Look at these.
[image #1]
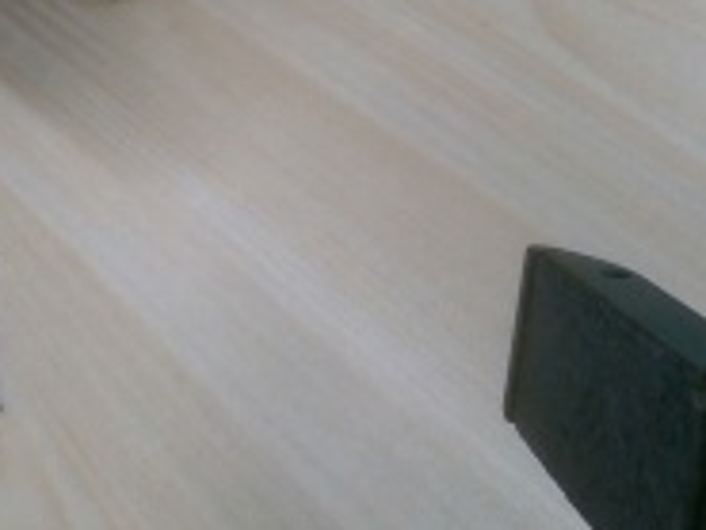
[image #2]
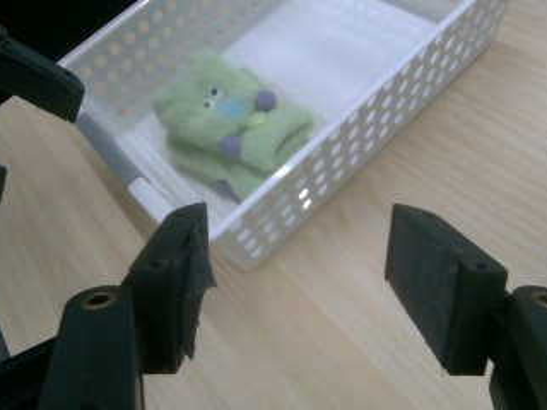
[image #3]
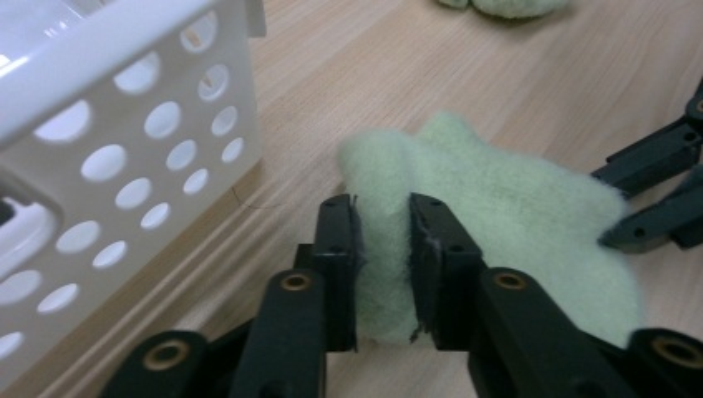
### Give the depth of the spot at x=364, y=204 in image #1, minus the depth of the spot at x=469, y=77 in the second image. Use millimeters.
-78mm

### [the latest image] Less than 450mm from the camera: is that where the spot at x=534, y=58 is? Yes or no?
yes

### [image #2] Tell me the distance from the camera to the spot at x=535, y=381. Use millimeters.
54mm

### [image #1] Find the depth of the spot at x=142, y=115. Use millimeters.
224mm

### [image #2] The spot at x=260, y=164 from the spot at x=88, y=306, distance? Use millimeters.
198mm

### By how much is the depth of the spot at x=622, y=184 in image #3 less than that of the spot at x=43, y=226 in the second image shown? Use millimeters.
196mm

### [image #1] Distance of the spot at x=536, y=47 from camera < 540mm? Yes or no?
yes

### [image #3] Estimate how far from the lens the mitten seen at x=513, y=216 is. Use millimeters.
101mm

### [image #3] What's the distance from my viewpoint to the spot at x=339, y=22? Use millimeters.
178mm

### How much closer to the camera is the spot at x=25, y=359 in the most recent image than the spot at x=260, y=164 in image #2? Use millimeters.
159mm

